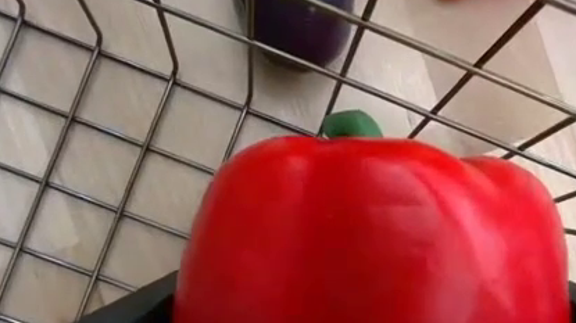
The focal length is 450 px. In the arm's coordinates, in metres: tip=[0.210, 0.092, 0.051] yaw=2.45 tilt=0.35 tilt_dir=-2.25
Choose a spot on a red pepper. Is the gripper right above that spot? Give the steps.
Red pepper: pixel (369, 300)
Going straight down, the gripper lands at: (369, 286)
Error right in the picture ≈ -0.004 m
Error up in the picture ≈ 0.007 m (as if seen from straight overhead; perspective puts the point's pixel below the landing spot)
Picture right, in the arm's axes = (cos(yaw), sin(yaw)) = (cos(2.45), sin(2.45)) = (-0.770, 0.638)
Picture up, in the arm's axes = (-sin(yaw), cos(yaw)) = (-0.638, -0.770)
Move = error right * picture right + error up * picture up = -0.004 * (-0.770, 0.638) + 0.007 * (-0.638, -0.770) = (-0.001, -0.008) m
Target = tip + move = (0.210, 0.092) + (-0.001, -0.008) = (0.209, 0.084) m
Distance to move = sqrt((-0.001)^2 + (-0.008)^2) = 0.008 m
Lined up (within 0.02 m)? 0.008 < 0.02, so yes
